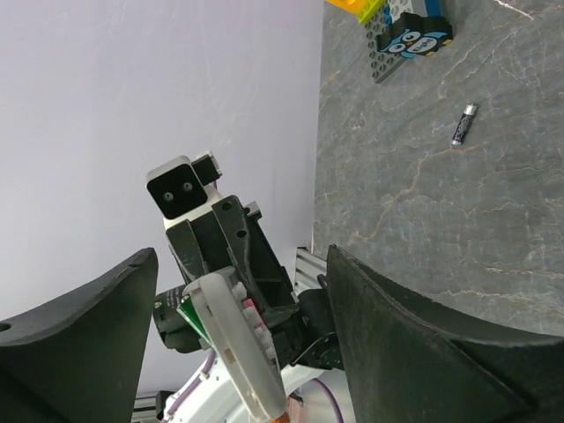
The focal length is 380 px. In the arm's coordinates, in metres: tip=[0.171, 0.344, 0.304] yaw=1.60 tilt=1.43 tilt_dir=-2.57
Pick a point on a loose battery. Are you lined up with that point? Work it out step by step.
Loose battery: pixel (464, 123)
Spot straight below the gripper: right of the picture
Gap right in the picture ≈ -0.156 m
Gap up in the picture ≈ 0.137 m
Picture right, in the arm's axes = (cos(yaw), sin(yaw)) = (cos(1.60), sin(1.60)) = (-0.029, 1.000)
Picture up, in the arm's axes = (-sin(yaw), cos(yaw)) = (-1.000, -0.029)
Move = gap right * picture right + gap up * picture up = -0.156 * (-0.029, 1.000) + 0.137 * (-1.000, -0.029) = (-0.132, -0.160) m
Target = tip + move = (0.171, 0.344) + (-0.132, -0.160) = (0.039, 0.184) m
Length of the move = sqrt((-0.132)^2 + (-0.160)^2) = 0.207 m
Lined up (within 0.02 m)? 0.207 >= 0.02, so no
